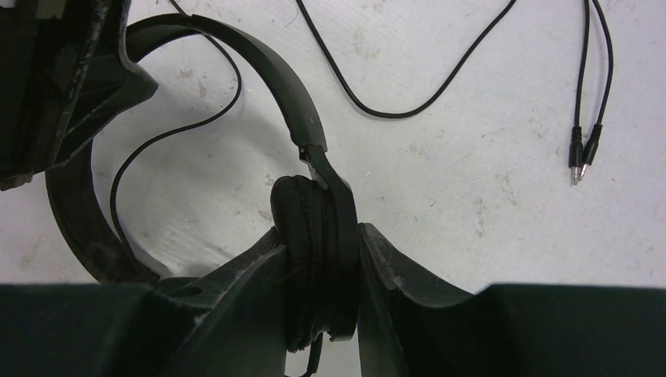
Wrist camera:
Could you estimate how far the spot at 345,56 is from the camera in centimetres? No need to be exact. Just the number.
25
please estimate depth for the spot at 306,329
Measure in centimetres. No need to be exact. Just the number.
12
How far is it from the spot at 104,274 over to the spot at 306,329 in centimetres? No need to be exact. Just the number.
15
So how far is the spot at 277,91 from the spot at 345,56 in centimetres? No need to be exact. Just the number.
13
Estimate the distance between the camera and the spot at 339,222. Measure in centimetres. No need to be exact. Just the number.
12
